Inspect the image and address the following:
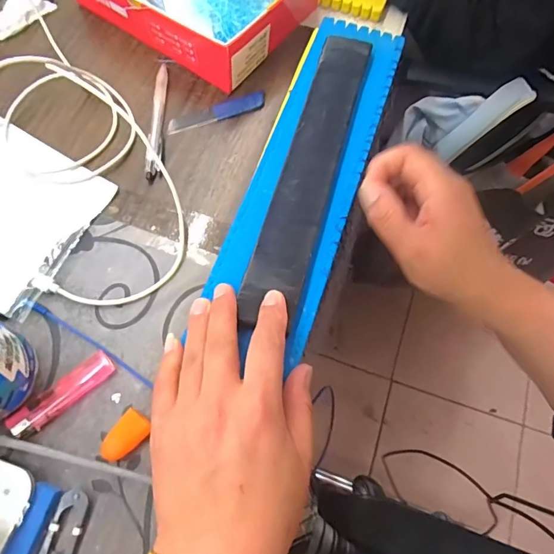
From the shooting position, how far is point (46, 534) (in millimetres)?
285

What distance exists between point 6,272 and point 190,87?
244 mm

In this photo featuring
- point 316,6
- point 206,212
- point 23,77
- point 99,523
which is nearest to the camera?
point 99,523

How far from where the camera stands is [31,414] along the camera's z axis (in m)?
0.311

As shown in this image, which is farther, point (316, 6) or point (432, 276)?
point (316, 6)

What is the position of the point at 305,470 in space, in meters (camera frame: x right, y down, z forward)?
(0.016, 0.108, 0.243)

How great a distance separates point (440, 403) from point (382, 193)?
0.802 m

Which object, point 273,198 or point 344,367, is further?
point 344,367

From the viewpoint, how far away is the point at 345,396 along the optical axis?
965 mm

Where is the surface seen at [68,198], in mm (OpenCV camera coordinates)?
(-183, -69, 382)

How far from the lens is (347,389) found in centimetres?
97.0

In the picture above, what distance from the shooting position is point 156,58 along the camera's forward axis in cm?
44.9

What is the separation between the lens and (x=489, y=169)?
2.000ft

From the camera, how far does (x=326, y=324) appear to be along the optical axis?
1.005 meters

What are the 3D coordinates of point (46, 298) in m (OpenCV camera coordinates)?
(-0.184, 0.017, 0.346)

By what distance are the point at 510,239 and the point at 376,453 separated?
1.791 feet

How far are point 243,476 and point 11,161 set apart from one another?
0.350 meters

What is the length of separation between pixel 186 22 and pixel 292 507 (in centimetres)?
44.4

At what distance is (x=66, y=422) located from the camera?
320 millimetres

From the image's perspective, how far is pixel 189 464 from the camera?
0.221 metres

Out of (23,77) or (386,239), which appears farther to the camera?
(23,77)

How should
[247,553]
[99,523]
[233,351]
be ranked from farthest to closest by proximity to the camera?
1. [99,523]
2. [233,351]
3. [247,553]

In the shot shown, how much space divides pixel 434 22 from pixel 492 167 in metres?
0.224
